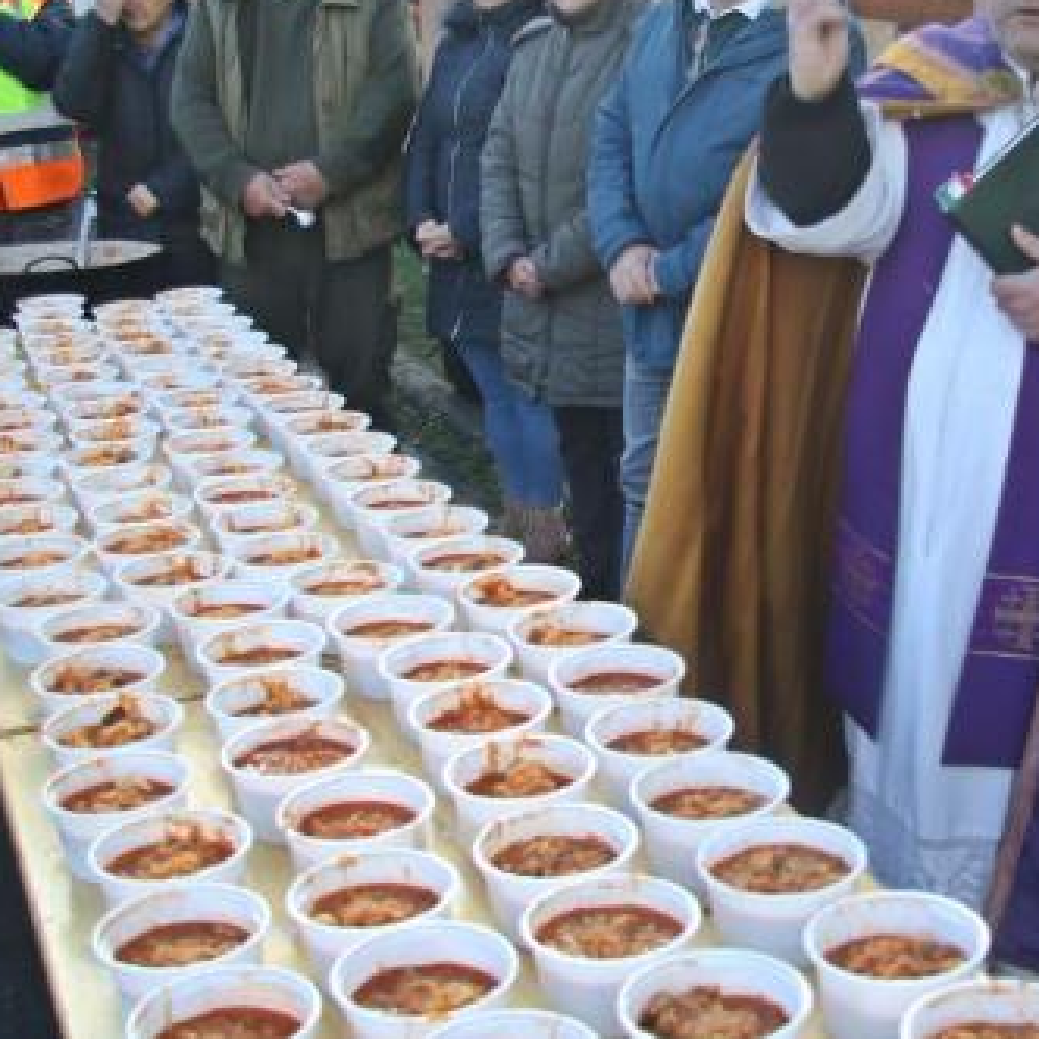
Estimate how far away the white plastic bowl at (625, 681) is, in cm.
300.4
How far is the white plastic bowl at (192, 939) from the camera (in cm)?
235.0
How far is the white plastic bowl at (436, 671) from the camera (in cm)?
302.9
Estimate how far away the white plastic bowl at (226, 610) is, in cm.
332.2
